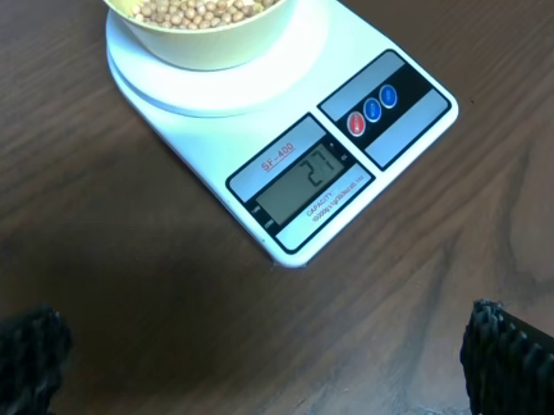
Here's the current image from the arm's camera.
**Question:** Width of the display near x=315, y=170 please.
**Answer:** Around 2.0 centimetres

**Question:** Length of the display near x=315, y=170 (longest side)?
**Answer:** Around 5.1 centimetres

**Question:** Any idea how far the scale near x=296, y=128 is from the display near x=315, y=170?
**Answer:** Around 2.8 centimetres

